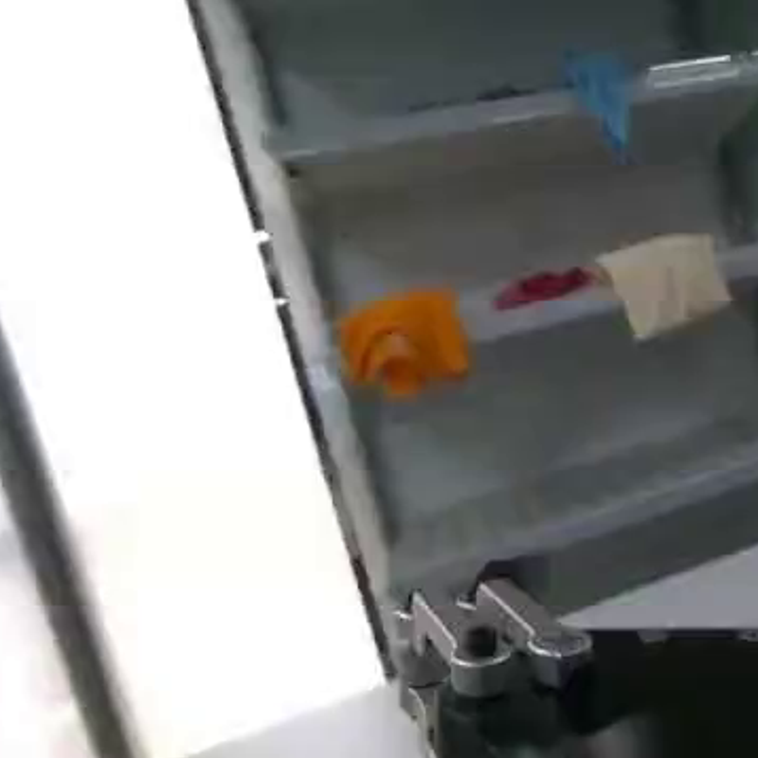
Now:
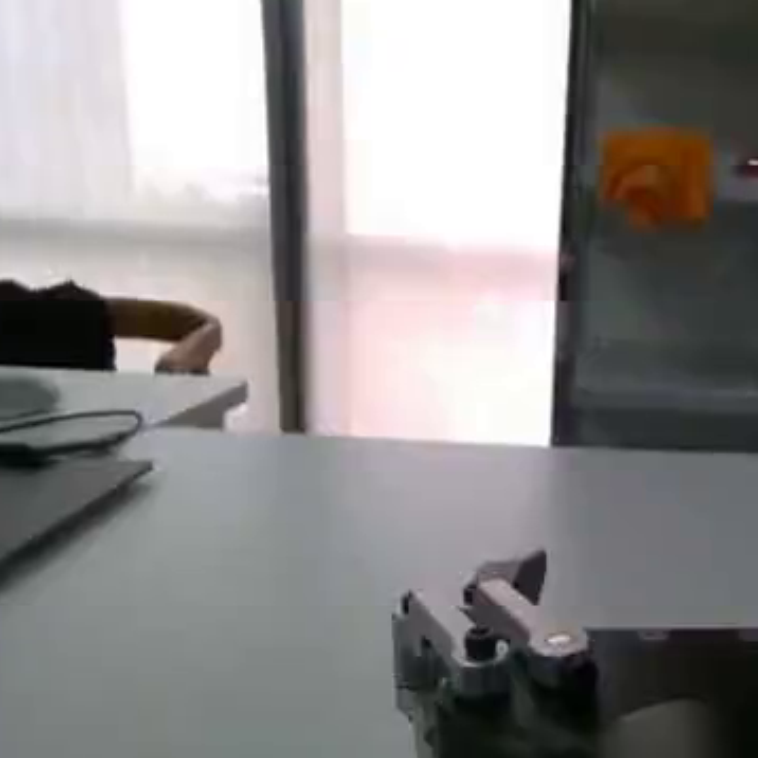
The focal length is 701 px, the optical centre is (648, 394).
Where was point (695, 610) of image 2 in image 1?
out of view
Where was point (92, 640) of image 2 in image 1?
out of view
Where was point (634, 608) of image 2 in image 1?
out of view
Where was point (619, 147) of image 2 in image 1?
[359, 326]
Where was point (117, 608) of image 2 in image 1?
out of view
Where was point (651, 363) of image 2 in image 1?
[477, 519]
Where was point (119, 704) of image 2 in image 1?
out of view
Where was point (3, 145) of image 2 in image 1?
out of view
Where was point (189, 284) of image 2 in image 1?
out of view
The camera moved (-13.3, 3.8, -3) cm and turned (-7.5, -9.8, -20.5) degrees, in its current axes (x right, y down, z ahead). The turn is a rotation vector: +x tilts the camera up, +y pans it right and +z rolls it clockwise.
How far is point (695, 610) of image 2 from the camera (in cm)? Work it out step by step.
Match in image 1: out of view, so can't triangulate
Estimated depth ≈ 39.0 cm
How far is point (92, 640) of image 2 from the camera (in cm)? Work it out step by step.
Match in image 1: out of view, so can't triangulate
Estimated depth ≈ 32.4 cm
